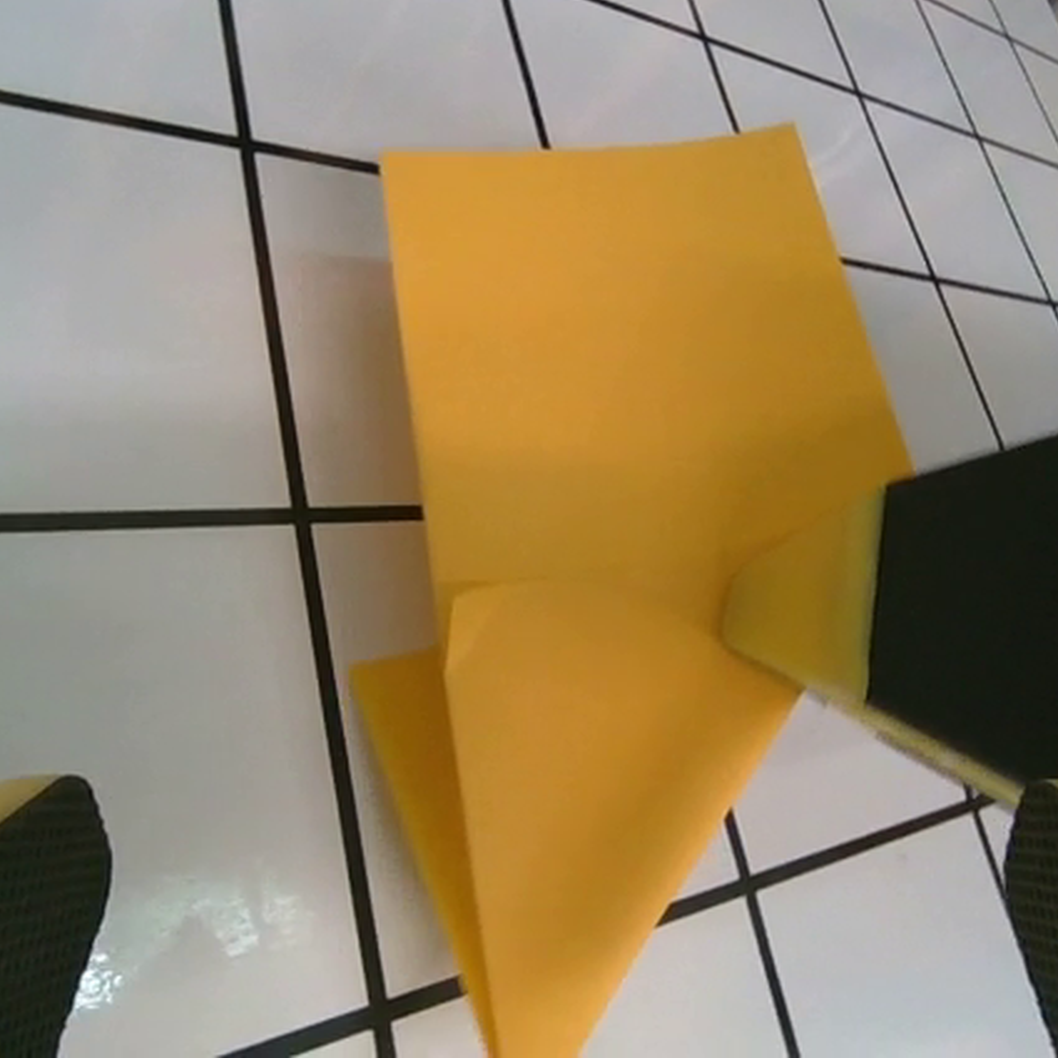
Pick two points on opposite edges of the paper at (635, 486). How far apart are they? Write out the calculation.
Actual size ≈ 18.5 cm
Edge pixels: (605, 1005), (655, 147)
Apparent size = √((655 - 605)² + (1005 - 147)²) = 859 px
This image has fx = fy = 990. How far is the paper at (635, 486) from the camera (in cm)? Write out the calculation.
Distance = focal length × actual size / apparent size = 990 × 18.5 / 859 = 21.3 cm
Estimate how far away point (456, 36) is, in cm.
31.1
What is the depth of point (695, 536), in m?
0.208
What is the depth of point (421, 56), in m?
0.297
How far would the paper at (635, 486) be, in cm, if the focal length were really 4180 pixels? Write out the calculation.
Distance = focal length × actual size / apparent size = 4180 × 18.5 / 859 = 90.0 cm
